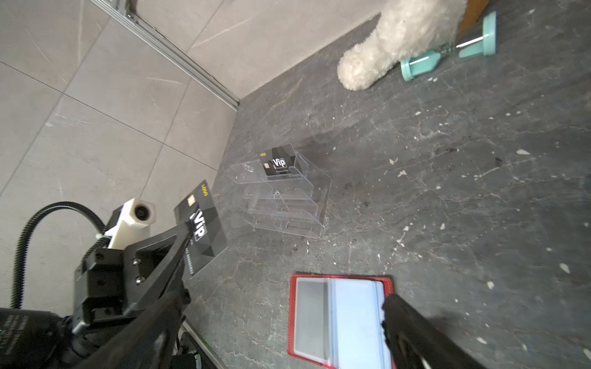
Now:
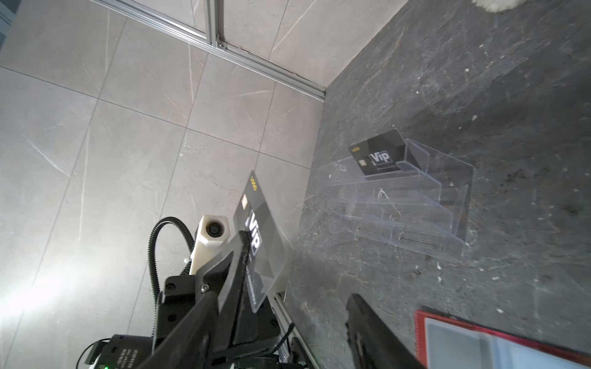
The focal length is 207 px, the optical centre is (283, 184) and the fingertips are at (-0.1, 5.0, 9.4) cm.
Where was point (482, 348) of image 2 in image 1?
[324, 287]
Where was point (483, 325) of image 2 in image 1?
[326, 274]
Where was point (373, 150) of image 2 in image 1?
[275, 156]
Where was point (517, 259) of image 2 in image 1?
[344, 232]
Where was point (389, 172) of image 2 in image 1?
[283, 175]
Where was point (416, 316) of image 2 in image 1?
[291, 279]
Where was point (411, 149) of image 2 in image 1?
[299, 160]
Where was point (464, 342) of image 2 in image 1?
[316, 286]
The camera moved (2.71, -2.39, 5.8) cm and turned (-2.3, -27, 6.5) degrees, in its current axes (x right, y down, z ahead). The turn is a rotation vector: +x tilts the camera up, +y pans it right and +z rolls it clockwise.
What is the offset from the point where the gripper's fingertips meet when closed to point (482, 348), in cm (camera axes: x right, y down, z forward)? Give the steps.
In image 1: (324, 287)
Lens distortion: small
Corrected for the turn = (324, 287) rotated by (2.3, 27, -6.5) degrees = (459, 289)
Shift in y = 289 - 348 = -59 px
Pixels from centre = 289 - 184 = 105 px
Depth = (focal length * move down - pixels from centre * move ahead) / shift = (207 * (-2.39) - 105 * 5.8) / (-59) = (-494.73 - 609) / (-59) = -1103.73 / (-59) = 18.7 cm
Right of the camera ~ 18.1 cm
Down from the camera ~ 13.8 cm
Offset = (right, down, depth) - fingertips = (18.1, 13.8, 18.7) - (-0.1, 5.0, 9.4) = (18.2, 8.8, 9.3) cm
Between the fingers? no
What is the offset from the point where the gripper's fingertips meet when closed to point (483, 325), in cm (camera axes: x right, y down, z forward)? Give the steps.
In image 1: (326, 274)
Lens distortion: small
Corrected for the turn = (326, 274) rotated by (2.3, 27, -6.5) degrees = (460, 273)
Shift in y = 273 - 325 = -52 px
Pixels from centre = 273 - 184 = 89 px
Depth = (focal length * move down - pixels from centre * move ahead) / shift = (207 * (-2.39) - 89 * 5.8) / (-52) = (-494.73 - 516.2) / (-52) = -1010.93 / (-52) = 19.4 cm
Right of the camera ~ 18.8 cm
Down from the camera ~ 12.3 cm
Offset = (right, down, depth) - fingertips = (18.8, 12.3, 19.4) - (-0.1, 5.0, 9.4) = (18.9, 7.3, 10.0) cm
Between the fingers? no
